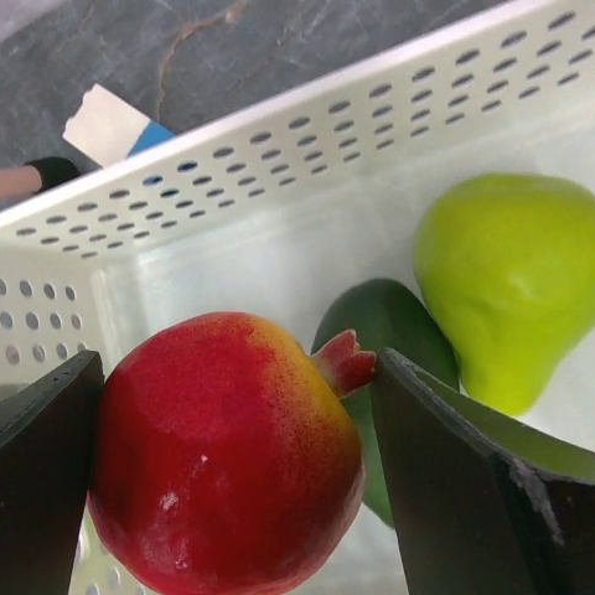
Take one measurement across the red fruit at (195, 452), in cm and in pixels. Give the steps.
Physical size ~ 6.2 cm
Endpoints: (96, 443), (363, 469)
Size in pixels = sqrt((363 - 96)**2 + (469 - 443)**2) = 268 px
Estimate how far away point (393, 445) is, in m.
0.126
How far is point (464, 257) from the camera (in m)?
0.177
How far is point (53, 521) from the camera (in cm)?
10.5
